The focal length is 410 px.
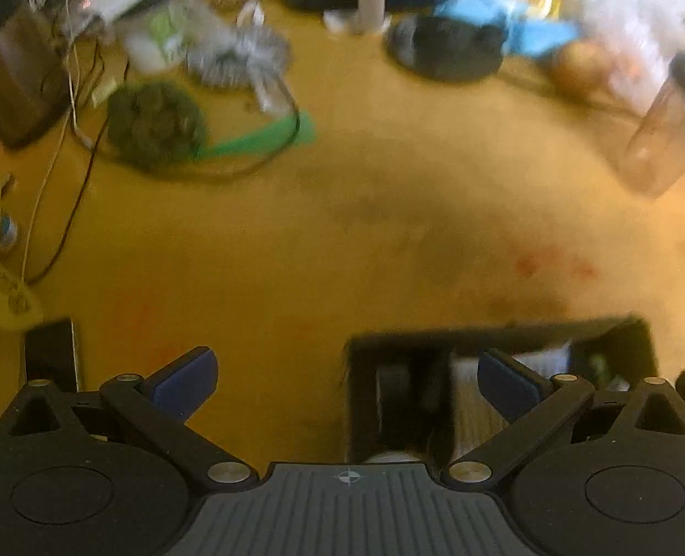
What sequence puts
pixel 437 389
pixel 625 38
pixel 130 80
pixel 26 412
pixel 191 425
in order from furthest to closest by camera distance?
pixel 130 80
pixel 625 38
pixel 191 425
pixel 437 389
pixel 26 412

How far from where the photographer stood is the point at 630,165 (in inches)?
14.26

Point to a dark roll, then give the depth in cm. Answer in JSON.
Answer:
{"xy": [393, 386], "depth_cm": 24.6}

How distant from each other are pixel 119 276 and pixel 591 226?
18.99 inches

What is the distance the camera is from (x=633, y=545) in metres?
0.04

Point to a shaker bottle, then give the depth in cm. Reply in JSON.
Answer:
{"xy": [681, 123], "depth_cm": 26.7}

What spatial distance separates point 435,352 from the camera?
0.28 meters

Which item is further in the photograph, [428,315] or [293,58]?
[293,58]

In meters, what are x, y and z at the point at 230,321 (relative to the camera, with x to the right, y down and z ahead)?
(-0.097, 0.038, 0.343)

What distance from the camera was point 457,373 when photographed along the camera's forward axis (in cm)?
25.6

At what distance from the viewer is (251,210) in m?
0.38

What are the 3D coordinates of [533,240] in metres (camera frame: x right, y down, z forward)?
(0.182, -0.034, 0.360)

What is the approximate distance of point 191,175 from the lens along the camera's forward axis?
0.40m

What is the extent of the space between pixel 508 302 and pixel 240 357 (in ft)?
0.78

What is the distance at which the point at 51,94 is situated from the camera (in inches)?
16.81

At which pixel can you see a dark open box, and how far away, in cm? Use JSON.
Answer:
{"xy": [494, 331], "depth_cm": 26.1}

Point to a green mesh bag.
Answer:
(153, 123)

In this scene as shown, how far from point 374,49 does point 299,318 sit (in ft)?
1.19

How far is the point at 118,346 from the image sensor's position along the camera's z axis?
1.103 ft

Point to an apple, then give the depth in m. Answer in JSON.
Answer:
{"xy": [582, 62], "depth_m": 0.382}

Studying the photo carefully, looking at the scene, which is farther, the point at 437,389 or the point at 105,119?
the point at 105,119

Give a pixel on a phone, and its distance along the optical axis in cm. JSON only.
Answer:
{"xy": [50, 353], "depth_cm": 32.2}

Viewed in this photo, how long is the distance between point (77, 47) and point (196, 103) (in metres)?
0.38
